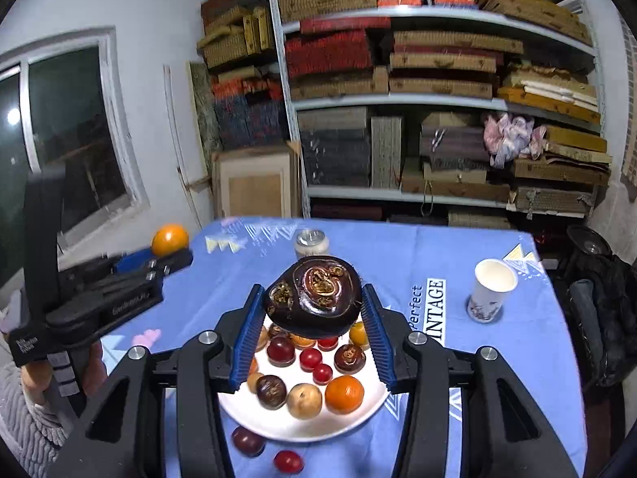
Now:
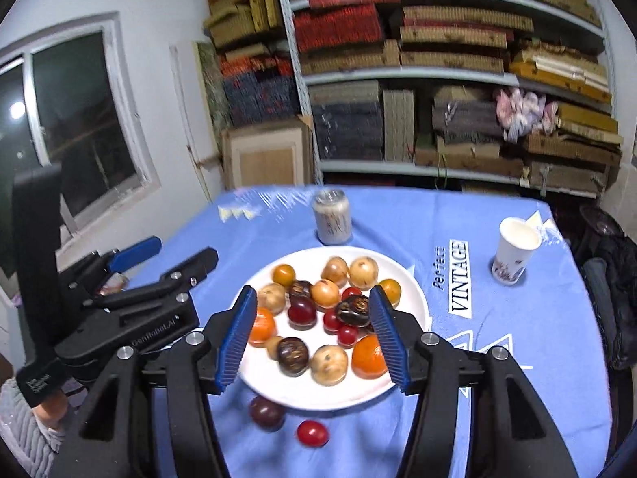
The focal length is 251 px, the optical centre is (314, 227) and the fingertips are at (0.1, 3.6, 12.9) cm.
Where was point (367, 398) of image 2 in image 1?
[339, 432]
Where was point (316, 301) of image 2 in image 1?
[294, 341]
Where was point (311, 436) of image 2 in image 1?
[287, 464]
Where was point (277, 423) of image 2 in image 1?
[257, 451]
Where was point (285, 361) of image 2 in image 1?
[265, 396]
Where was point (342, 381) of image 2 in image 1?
[316, 416]
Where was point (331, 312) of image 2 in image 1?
[307, 351]
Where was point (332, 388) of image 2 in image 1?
[307, 422]
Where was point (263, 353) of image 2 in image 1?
[245, 388]
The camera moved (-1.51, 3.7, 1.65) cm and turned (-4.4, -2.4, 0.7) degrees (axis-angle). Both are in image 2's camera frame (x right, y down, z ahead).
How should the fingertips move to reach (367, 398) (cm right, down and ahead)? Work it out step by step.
Match in image 1: (339, 432)
Lens distortion: too large to triangulate
Depth ≈ 19.4 cm
Right of the camera ≈ 5.0 cm
Down from the camera ≈ 16.4 cm
From the fingertips = (right, down, depth) - fingertips = (5.0, 16.4, 19.4) - (0.1, 3.6, 12.9) = (4.9, 12.8, 6.5) cm
Between the fingers? no
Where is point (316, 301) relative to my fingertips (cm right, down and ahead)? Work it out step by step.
Match in image 1: (294, 341)
Lens distortion: too large to triangulate
Depth ≈ 32.4 cm
Right of the camera ≈ 0.3 cm
Down from the camera ≈ 9.9 cm
From the fingertips = (right, down, depth) - fingertips = (0.3, 9.9, 32.4) - (0.1, 3.6, 12.9) = (0.2, 6.3, 19.5) cm
Between the fingers? no
